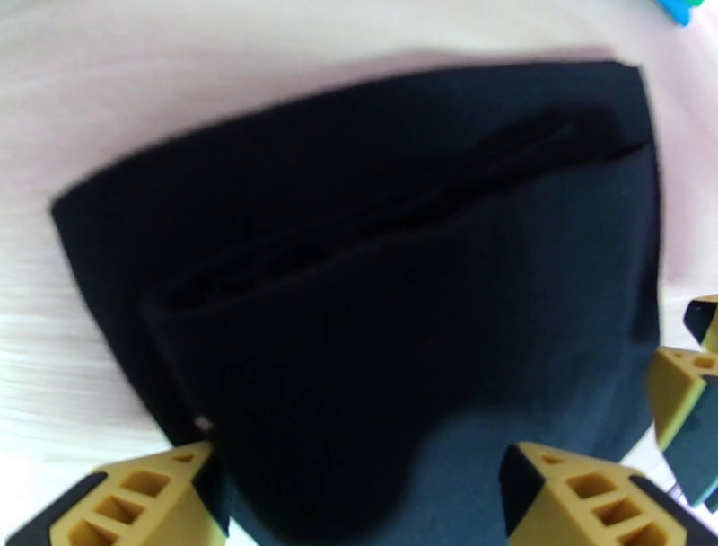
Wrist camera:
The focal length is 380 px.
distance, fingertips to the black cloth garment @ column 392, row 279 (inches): 1.9
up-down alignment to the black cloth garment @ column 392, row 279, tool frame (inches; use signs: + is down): -1.6
